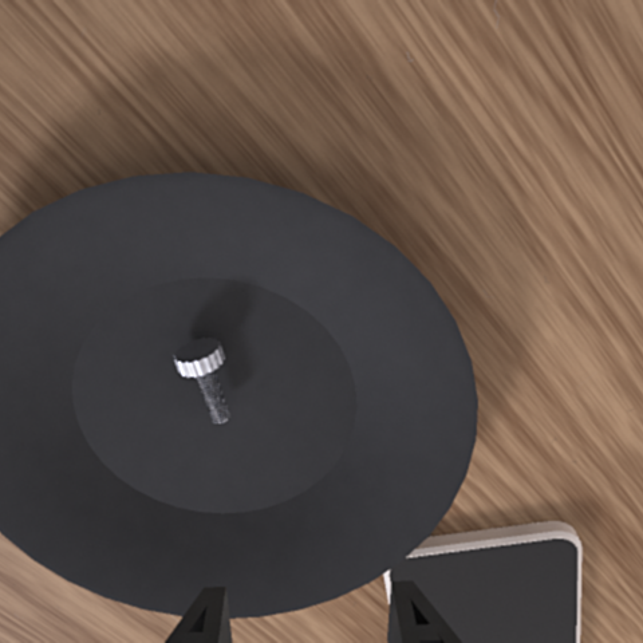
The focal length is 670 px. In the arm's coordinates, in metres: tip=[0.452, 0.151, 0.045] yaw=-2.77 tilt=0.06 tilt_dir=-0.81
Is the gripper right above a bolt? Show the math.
Bolt: at (202, 366)
Spot straight below the gripper: (309, 321)
Error right in the picture: about -0.032 m
Error up in the picture: about -0.007 m
Picture right, in the arm's axes = (cos(yaw), sin(yaw)) = (cos(-2.77), sin(-2.77)) = (-0.932, -0.363)
Picture up, in the arm's axes = (-sin(yaw), cos(yaw)) = (0.363, -0.932)
Move = error right * picture right + error up * picture up = -0.032 * (-0.932, -0.363) + (-0.007) * (0.363, -0.932) = (0.027, 0.018) m
Target = tip + move = (0.452, 0.151) + (0.027, 0.018) = (0.479, 0.169) m
Distance to move = sqrt(0.027^2 + 0.018^2) = 0.032 m
Lined up (within 0.02 m)? 0.032 >= 0.02, so no
